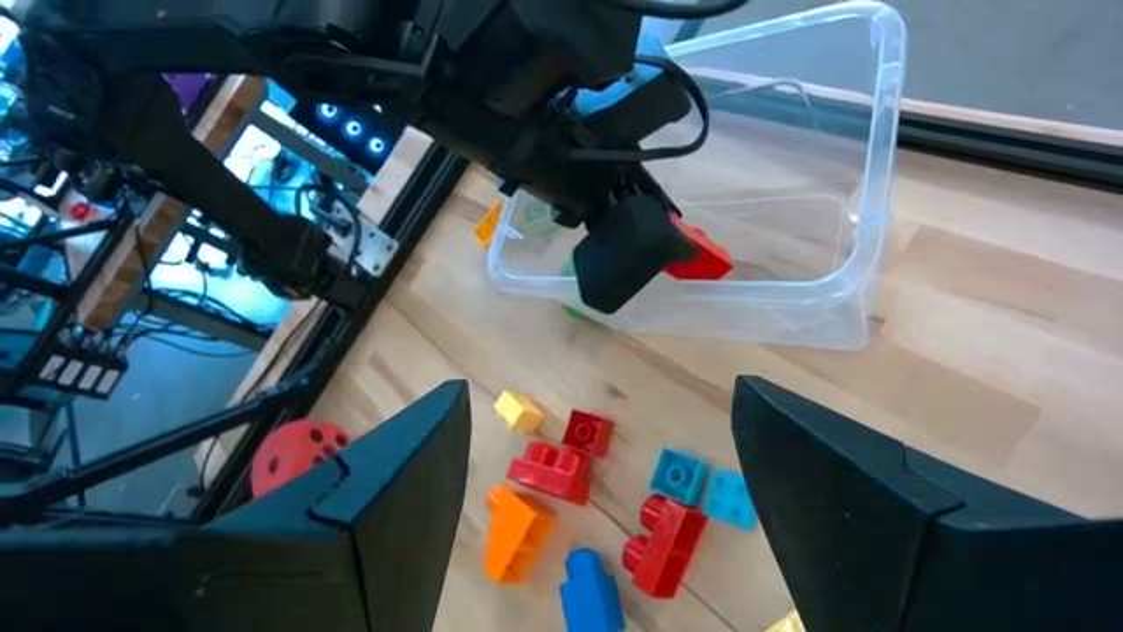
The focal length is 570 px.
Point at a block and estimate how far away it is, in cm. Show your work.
Location: (590, 594)
Edge pixels: (562, 597), (616, 586)
Size in pixels = √((616 − 562)² + (597 − 586)²) = 55 px
Real size ≈ 4.0 cm
Distance = focal length × real size / size in pixels = 570 × 4.0 / 55 = 41.5 cm
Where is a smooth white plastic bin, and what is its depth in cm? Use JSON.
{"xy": [781, 186], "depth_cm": 47.4}
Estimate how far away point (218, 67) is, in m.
0.31
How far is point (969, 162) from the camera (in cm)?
39.9
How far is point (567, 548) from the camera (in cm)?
46.1
